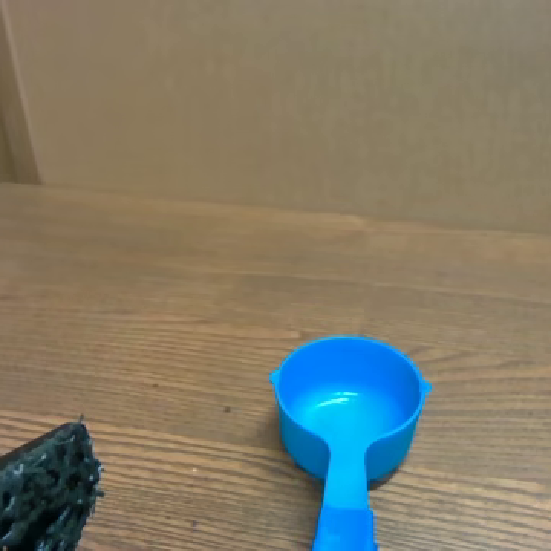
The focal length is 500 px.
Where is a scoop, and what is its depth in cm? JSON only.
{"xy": [351, 387], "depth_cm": 33.6}
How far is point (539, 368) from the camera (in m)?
0.383
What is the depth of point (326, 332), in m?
0.411
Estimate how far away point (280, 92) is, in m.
0.571
